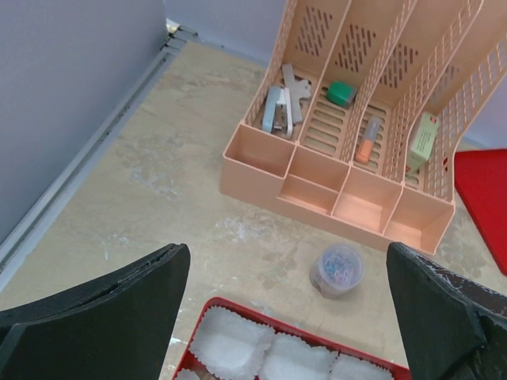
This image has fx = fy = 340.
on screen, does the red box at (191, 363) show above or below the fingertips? In the 2D image, the red box at (191, 363) is below the fingertips.
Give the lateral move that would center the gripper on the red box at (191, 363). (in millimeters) 114 mm to the left, more or less.
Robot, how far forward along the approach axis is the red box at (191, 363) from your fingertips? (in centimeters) 2.8 cm along the approach axis.
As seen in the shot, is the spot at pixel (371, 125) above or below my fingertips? In the shot, the spot at pixel (371, 125) is above the fingertips.
